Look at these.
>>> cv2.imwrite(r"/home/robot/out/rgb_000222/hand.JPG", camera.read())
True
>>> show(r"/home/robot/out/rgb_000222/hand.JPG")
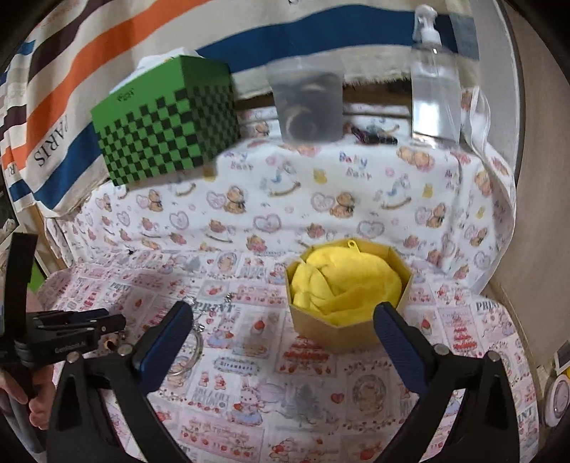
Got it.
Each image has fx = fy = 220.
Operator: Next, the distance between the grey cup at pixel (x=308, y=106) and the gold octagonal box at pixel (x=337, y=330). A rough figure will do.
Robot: around 22 centimetres
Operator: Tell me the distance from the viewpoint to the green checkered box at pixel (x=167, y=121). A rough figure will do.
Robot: around 19 centimetres
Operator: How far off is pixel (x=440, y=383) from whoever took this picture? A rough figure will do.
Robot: around 4 centimetres
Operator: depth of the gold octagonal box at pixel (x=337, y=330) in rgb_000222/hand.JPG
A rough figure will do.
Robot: around 15 centimetres
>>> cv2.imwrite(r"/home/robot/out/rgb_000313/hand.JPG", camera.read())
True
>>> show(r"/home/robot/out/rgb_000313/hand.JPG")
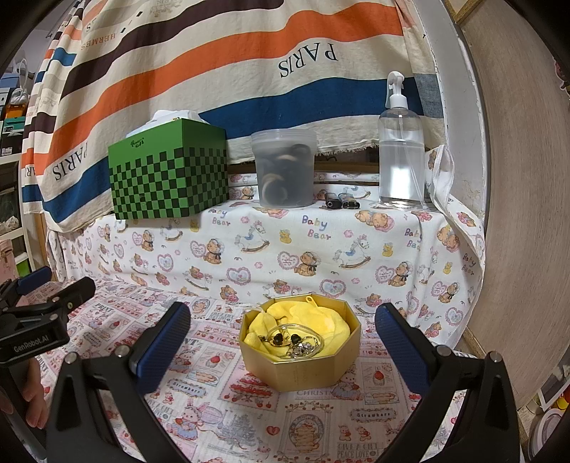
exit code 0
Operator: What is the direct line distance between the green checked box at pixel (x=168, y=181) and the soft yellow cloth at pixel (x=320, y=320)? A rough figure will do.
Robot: around 26 centimetres
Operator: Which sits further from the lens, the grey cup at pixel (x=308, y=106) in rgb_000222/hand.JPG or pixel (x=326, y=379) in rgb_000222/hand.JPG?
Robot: the grey cup at pixel (x=308, y=106) in rgb_000222/hand.JPG
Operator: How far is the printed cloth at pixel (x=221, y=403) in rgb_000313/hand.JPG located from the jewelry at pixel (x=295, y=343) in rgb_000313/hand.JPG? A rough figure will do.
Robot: around 10 centimetres
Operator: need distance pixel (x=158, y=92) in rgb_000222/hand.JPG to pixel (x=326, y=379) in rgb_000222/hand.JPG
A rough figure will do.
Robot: around 32 centimetres
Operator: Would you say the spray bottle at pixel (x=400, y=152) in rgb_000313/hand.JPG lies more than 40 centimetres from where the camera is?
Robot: no
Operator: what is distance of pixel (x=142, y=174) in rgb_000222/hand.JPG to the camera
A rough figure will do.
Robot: around 23 centimetres
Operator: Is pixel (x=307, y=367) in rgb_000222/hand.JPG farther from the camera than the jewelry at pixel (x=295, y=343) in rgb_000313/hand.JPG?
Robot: no
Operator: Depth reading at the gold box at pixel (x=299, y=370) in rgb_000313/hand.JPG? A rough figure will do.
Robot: around 16 centimetres
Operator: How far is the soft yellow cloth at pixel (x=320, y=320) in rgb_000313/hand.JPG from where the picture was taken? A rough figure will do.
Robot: around 24 centimetres
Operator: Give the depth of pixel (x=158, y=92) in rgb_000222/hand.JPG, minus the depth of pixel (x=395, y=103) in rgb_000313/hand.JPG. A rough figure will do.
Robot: -7 centimetres
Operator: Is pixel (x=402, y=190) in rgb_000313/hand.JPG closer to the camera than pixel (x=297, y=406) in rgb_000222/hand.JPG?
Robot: no
